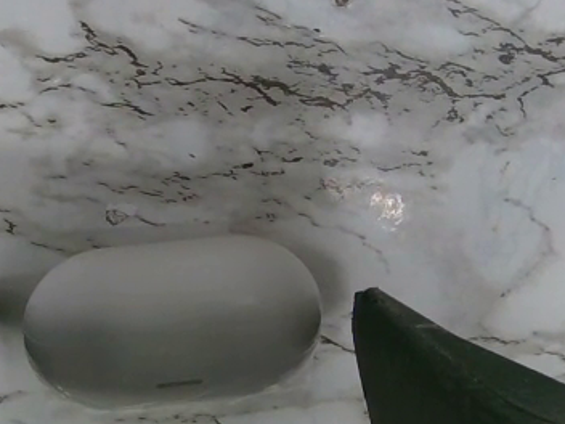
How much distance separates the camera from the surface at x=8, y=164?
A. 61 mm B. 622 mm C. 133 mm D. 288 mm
C. 133 mm
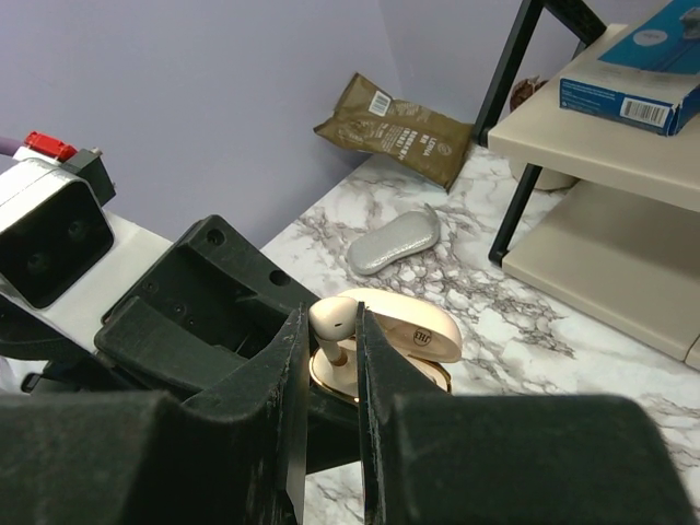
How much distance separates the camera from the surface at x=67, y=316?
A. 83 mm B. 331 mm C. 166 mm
C. 166 mm
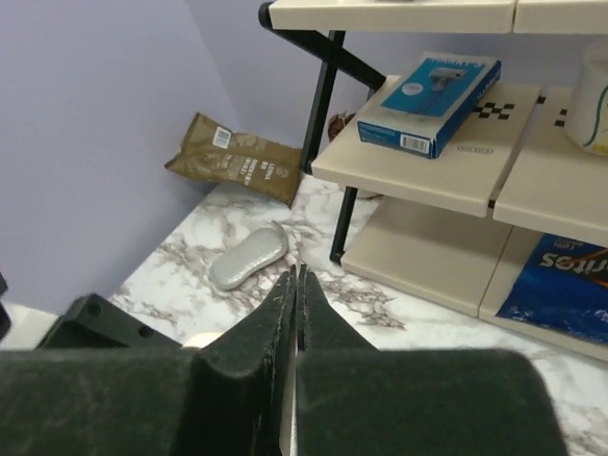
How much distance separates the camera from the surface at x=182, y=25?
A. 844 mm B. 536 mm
A. 844 mm
